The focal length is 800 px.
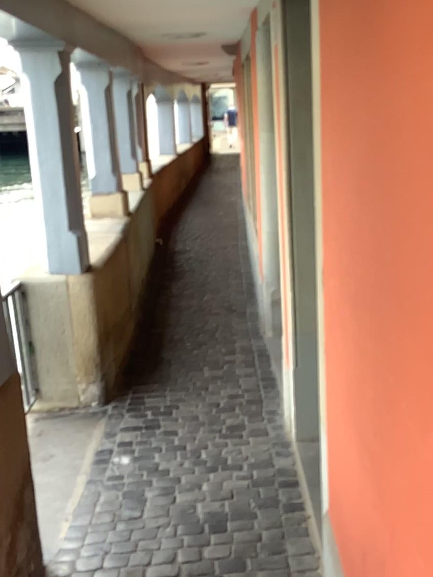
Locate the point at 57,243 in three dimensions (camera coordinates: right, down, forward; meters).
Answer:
(-0.83, -0.24, 4.26)

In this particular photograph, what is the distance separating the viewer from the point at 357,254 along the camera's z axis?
63.4 inches

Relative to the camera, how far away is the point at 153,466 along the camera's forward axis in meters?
3.66

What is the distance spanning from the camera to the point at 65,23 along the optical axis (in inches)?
137

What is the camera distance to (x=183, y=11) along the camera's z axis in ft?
12.6

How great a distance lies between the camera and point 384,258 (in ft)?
4.30

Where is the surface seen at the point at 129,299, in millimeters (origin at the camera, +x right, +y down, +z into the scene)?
(-538, 75, 5016)

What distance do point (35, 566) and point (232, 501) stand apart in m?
0.84

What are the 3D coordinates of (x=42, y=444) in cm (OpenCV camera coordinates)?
(-88, 79, 402)

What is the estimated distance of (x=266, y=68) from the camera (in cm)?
349

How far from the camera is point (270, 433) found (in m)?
3.96

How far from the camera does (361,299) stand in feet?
5.15

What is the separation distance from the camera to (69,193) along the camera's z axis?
4272 millimetres
